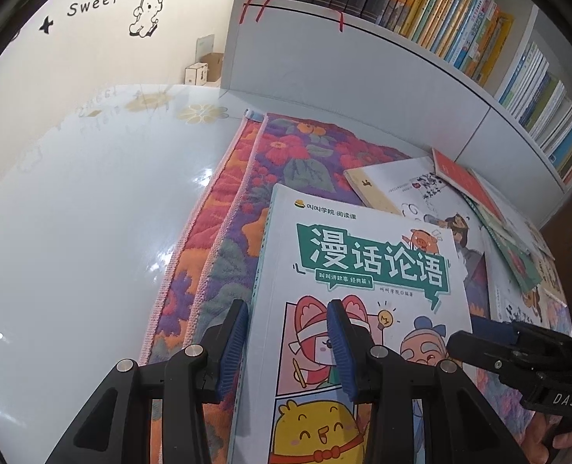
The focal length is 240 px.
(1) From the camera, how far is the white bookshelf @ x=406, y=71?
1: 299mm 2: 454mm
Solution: 1
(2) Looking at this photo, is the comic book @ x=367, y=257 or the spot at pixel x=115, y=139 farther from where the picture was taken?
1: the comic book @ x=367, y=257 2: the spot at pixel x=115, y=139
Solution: 2
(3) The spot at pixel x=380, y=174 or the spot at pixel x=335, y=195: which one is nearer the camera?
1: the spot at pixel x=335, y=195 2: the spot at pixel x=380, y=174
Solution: 1
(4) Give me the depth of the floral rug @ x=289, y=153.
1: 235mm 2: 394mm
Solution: 1
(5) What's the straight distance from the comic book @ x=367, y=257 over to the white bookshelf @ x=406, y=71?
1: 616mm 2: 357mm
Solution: 2
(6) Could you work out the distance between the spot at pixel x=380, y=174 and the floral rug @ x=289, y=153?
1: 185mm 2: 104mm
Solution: 2
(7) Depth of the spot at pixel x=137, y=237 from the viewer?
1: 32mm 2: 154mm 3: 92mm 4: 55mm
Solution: 2
